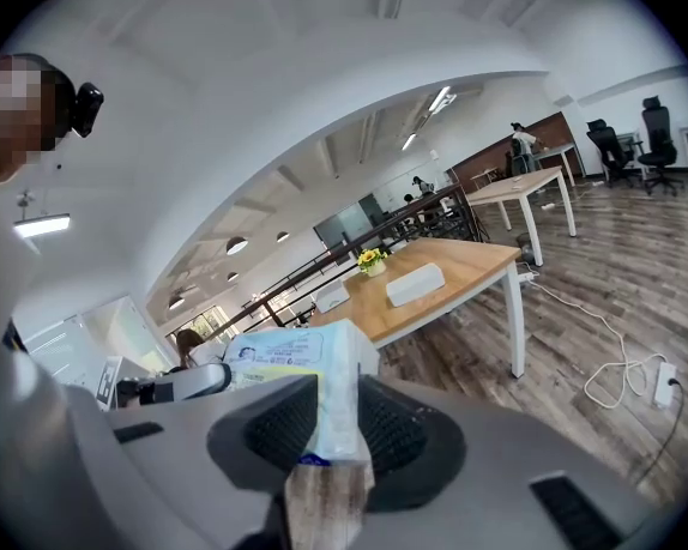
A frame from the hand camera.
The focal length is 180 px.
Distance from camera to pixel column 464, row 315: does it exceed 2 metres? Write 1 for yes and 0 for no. 0
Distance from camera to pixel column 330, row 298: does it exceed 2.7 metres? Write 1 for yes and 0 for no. 0
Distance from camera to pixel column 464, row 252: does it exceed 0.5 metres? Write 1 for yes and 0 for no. 1
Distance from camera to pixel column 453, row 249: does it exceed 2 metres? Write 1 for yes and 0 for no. 0
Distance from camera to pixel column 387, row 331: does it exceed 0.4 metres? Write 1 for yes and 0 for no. 1
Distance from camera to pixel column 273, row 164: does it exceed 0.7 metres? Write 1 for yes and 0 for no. 1
